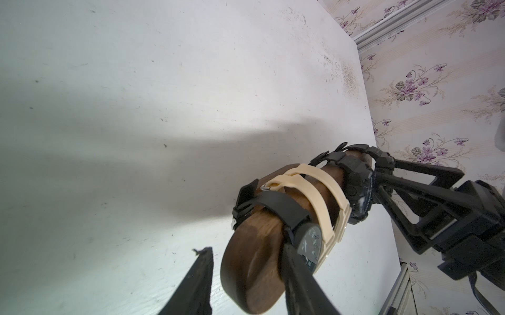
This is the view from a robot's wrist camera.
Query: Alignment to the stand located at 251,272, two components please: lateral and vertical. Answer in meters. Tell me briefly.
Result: Adjust 0.001 m to the right and 0.003 m down.
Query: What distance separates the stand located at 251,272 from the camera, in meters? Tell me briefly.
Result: 0.090 m or so.
